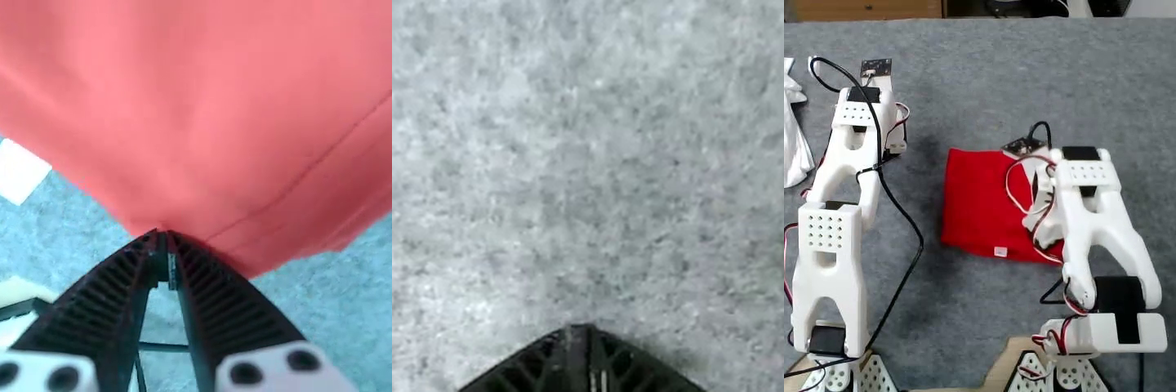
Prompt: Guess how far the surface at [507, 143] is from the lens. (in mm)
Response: roughly 107 mm

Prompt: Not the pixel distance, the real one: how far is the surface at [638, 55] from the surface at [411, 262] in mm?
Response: roughly 47 mm

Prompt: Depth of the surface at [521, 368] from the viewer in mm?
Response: roughly 107 mm

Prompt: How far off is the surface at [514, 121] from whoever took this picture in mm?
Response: roughly 106 mm

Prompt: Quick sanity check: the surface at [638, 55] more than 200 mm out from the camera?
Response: no

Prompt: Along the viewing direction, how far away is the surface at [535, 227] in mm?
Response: roughly 111 mm

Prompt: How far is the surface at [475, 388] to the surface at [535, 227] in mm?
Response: roughly 25 mm

